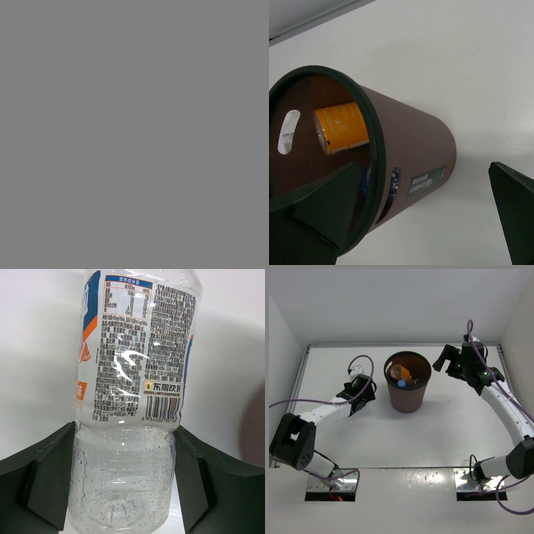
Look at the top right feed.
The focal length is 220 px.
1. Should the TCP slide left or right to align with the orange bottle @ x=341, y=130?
Left.
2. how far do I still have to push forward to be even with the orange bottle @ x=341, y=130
0.106 meters.
